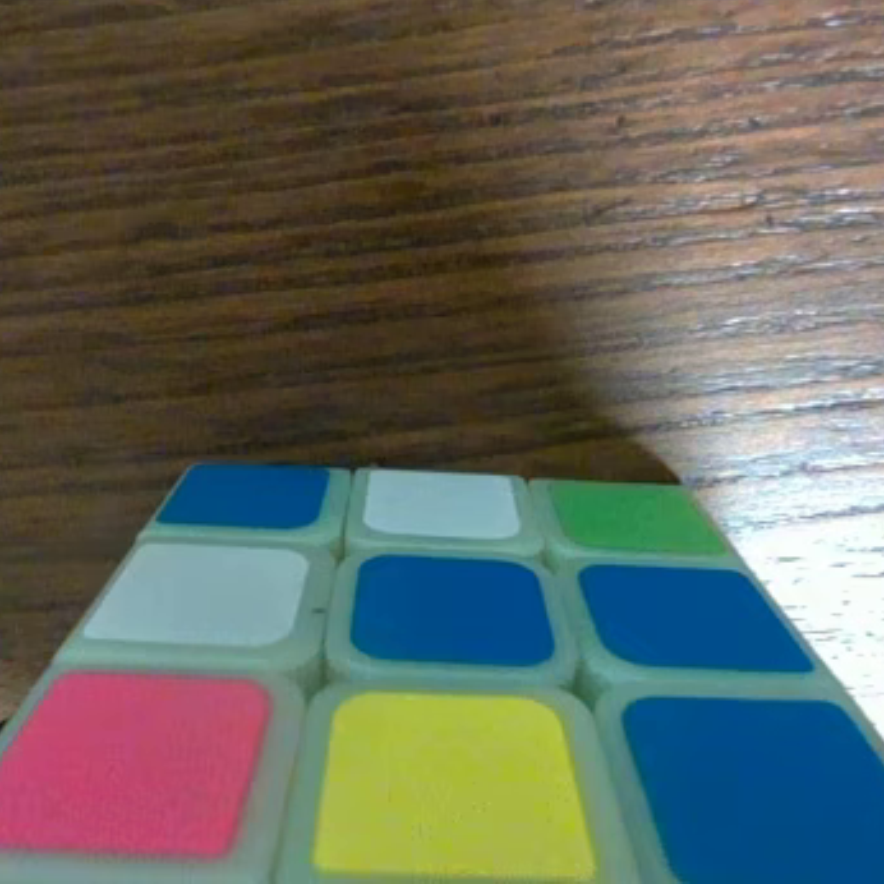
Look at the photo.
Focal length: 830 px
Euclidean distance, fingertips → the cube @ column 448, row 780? Estimated at 1.9 inches.
